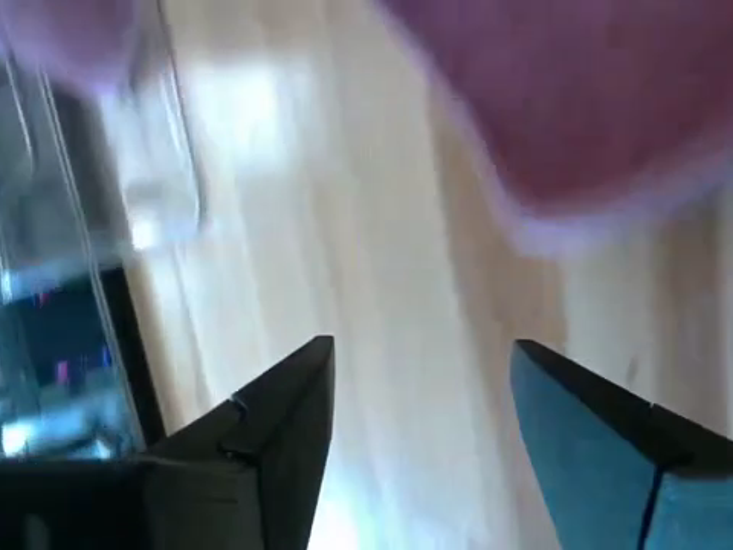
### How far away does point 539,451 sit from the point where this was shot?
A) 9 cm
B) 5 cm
A

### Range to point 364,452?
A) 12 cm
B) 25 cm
B

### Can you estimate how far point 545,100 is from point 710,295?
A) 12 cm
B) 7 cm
B

